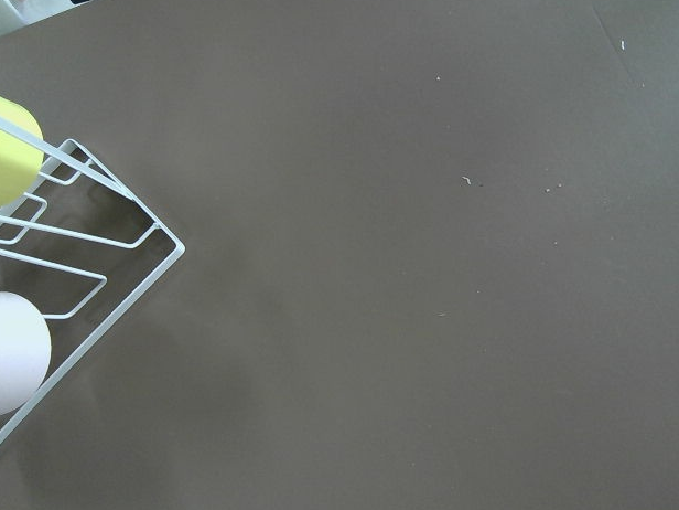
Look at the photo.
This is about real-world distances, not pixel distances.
Going straight from the spot at x=395, y=181 to the spot at x=509, y=296 covers 12.5 cm.
The estimated depth of the spot at x=443, y=129 from the camera is 40.9 cm.
In this image, the depth of the spot at x=291, y=489 is roughly 37.9 cm.
The spot at x=330, y=236 lies at roughly 40.5 cm from the camera.
The spot at x=575, y=299 is at a depth of 38.0 cm.
